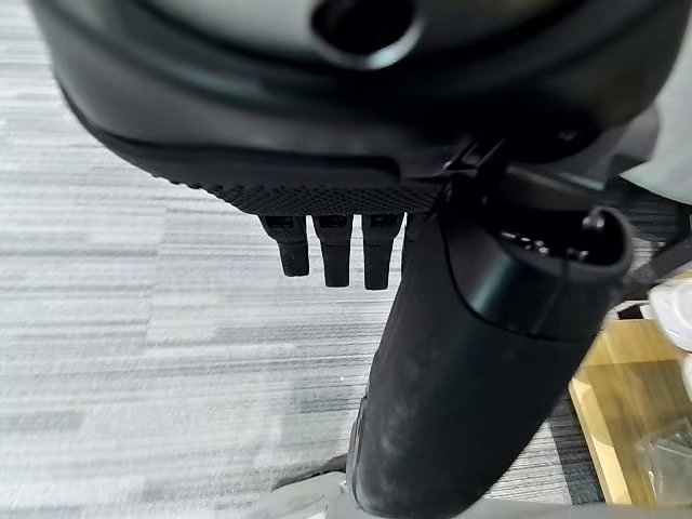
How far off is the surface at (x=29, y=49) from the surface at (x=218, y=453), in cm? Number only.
104.6
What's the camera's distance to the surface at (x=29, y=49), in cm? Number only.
77.8
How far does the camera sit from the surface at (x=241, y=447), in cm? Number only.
49.7
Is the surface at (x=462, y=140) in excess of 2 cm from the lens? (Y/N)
Y
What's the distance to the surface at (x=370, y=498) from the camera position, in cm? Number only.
8.9
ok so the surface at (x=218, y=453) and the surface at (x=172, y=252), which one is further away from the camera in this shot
surface at (x=172, y=252)
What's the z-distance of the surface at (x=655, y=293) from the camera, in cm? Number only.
39.1
